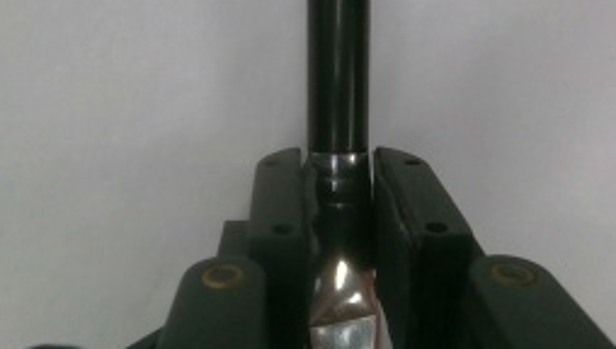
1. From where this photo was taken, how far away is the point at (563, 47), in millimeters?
I'd estimate 130mm.
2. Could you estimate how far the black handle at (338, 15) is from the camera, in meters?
Maybe 0.082m.
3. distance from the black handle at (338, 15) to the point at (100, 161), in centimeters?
approx 6.6cm
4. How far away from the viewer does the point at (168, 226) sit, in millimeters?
Roughly 121mm from the viewpoint.
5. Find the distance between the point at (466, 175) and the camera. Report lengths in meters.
It's 0.130m away.
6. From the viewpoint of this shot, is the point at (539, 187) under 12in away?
yes
